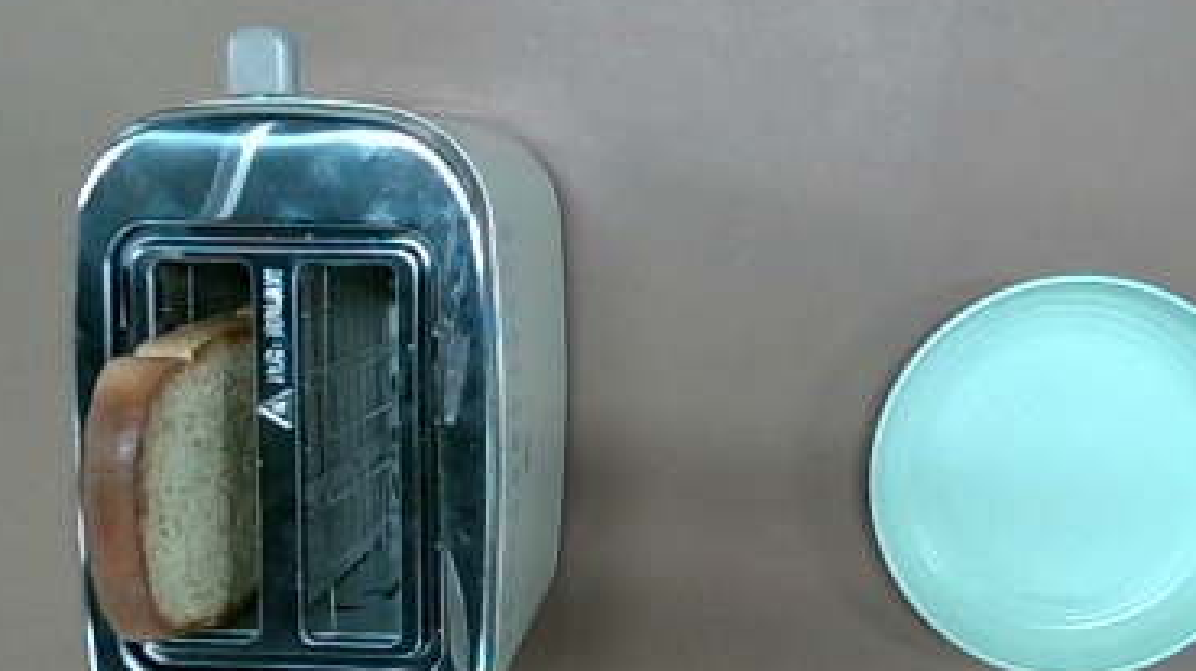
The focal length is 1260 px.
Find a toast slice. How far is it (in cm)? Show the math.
Position in the image: (173, 559)
Endpoints: (166, 333), (172, 634)
Apparent size = √((172 - 166)² + (634 - 333)²) = 301 px
Real size ≈ 10.3 cm
Depth = focal length · real size / apparent size = 1260 · 10.3 / 301 = 43.1 cm
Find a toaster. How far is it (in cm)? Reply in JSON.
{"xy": [384, 241], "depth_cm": 43.7}
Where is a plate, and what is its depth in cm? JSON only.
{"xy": [1074, 461], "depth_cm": 61.6}
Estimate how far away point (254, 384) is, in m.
0.47
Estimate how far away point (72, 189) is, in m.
0.62
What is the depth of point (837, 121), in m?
0.61
